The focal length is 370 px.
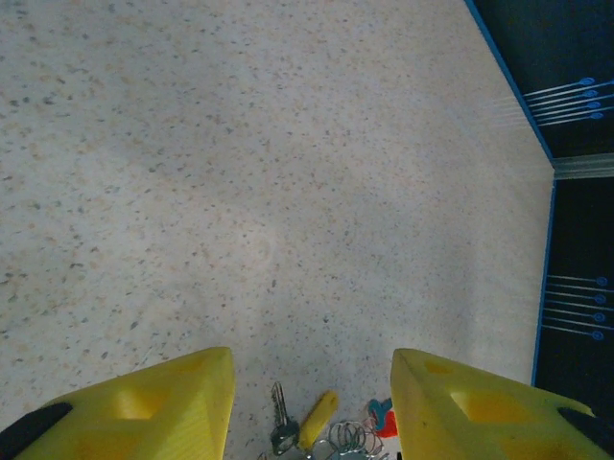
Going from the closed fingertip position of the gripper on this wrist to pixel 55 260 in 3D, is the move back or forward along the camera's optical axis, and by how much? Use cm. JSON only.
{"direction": "forward", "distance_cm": 7.5}

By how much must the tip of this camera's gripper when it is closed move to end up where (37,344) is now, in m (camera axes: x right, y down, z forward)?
(-0.121, 0.017, 0.071)

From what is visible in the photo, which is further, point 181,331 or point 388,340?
point 388,340

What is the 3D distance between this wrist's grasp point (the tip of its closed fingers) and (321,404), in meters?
0.224

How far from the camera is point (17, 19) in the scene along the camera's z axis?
156 millimetres

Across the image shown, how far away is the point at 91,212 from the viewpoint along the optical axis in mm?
178

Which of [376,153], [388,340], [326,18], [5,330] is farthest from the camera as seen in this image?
[388,340]

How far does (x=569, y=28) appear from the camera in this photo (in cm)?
52.3

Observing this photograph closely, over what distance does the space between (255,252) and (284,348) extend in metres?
0.075

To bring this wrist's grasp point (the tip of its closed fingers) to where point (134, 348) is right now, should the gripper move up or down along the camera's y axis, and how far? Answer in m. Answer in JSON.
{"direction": "down", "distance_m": 0.028}

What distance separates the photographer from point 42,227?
16.4cm

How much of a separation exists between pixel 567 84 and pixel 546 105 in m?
0.065

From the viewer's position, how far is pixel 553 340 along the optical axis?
777mm

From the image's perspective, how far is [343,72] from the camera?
30.6 centimetres

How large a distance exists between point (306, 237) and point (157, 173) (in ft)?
0.390

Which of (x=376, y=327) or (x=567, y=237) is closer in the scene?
(x=376, y=327)

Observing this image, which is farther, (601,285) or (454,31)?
(601,285)

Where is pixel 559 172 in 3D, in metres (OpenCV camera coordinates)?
(0.579, -0.132, 0.847)

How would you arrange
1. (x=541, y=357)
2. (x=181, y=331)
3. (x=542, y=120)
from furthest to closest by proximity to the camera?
1. (x=541, y=357)
2. (x=542, y=120)
3. (x=181, y=331)

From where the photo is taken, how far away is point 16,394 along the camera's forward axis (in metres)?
0.159

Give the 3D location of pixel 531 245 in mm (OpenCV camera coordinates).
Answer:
(426, 31, 704)

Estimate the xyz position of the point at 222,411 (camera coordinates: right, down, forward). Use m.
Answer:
(-0.019, 0.040, 0.082)

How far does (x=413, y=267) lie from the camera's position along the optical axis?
394 mm

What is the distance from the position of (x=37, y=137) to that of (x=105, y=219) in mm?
45

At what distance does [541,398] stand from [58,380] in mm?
192

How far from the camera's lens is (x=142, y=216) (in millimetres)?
195

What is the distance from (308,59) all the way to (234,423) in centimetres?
25.9
